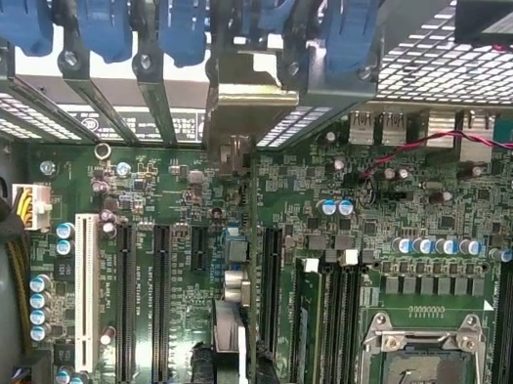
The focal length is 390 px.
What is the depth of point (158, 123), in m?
0.16
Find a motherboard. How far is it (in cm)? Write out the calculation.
Location: (361, 278)
Edge pixels: (32, 270), (498, 295)
Apparent span = sqrt((498 - 32)^2 + (295 - 270)^2) = 467 px
True span: about 27.4 cm
Distance = focal length * true span / apparent span = 390 * 27.4 / 467 = 22.9 cm
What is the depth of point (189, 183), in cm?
21.6
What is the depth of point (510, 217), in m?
0.23
